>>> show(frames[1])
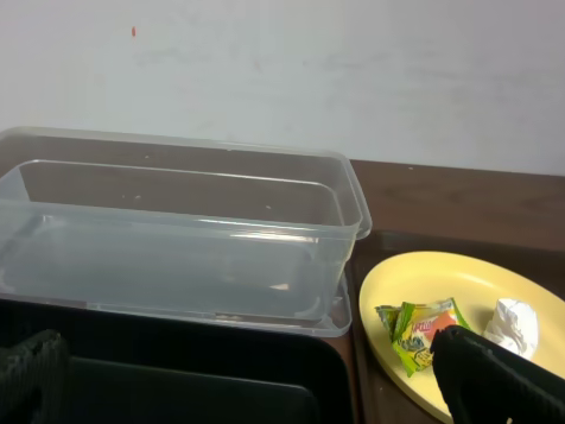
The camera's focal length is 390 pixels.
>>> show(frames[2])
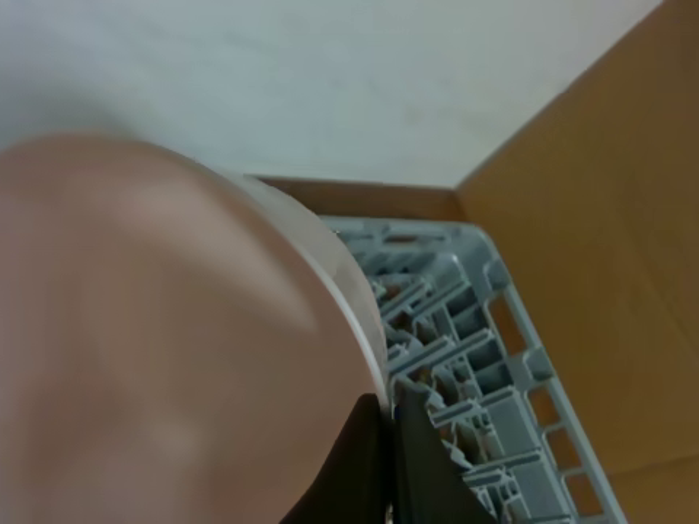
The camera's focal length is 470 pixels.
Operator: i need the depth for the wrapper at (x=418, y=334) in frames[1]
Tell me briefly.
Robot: Maybe 11.0 inches.
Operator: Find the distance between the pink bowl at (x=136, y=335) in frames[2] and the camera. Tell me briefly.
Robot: 5.8 inches, roughly.
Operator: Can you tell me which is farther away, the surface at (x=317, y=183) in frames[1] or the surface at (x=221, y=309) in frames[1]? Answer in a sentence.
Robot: The surface at (x=317, y=183) in frames[1] is more distant.
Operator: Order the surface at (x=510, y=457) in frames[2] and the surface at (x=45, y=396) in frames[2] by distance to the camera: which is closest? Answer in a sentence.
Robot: The surface at (x=45, y=396) in frames[2] sits closer.
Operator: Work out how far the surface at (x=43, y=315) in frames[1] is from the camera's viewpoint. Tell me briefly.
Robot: 10.0 inches from the camera.
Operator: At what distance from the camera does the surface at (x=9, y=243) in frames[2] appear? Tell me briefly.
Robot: 4.8 inches from the camera.
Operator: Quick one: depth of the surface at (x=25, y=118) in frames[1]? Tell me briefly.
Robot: Estimated at 22.3 inches.
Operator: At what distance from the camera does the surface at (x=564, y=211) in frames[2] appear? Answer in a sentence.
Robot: I'd estimate 21.0 inches.
